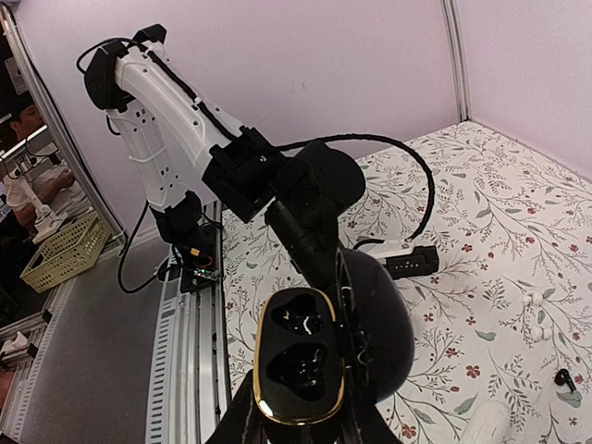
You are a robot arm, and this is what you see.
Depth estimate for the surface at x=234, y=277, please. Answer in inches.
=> 21.1 inches.
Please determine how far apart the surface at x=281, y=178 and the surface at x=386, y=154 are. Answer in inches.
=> 19.7 inches.
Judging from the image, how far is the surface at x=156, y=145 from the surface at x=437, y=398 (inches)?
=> 19.7 inches.
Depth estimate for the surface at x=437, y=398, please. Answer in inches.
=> 10.8 inches.
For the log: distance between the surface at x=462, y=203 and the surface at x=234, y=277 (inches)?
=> 16.7 inches.
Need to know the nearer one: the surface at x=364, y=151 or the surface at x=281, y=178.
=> The surface at x=281, y=178.
